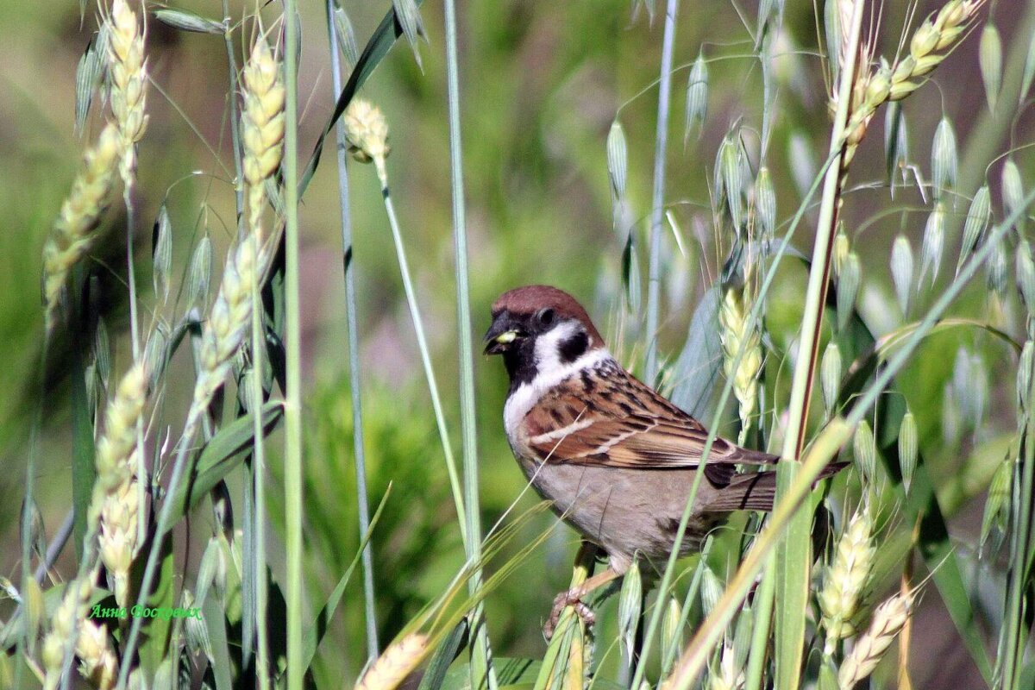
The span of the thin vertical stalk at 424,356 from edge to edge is 0.3 centimetres.
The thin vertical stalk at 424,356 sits 42.8 centimetres from the camera.
